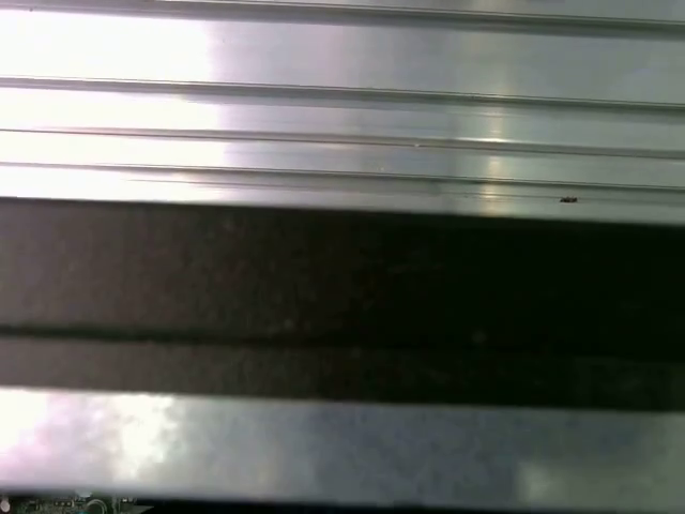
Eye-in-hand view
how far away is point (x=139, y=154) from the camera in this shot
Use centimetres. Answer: 20.4 cm
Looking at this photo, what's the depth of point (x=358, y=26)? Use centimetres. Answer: 19.9 cm
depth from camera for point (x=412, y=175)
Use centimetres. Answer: 20.6 cm
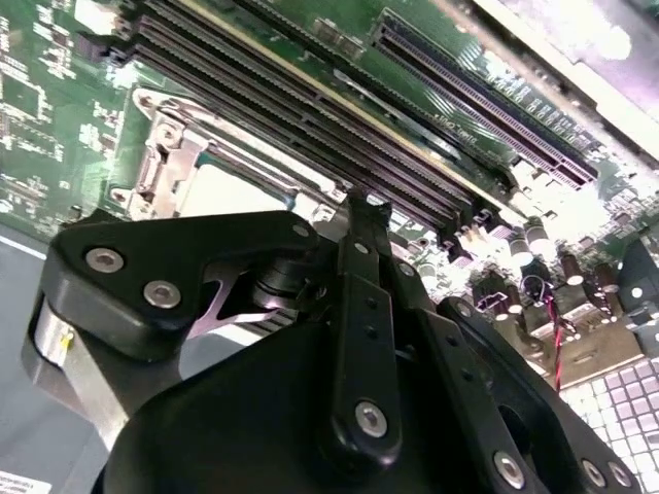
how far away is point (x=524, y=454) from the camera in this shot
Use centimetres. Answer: 8.4 cm
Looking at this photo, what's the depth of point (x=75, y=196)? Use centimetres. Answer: 19.2 cm
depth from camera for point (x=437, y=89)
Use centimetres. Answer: 12.4 cm
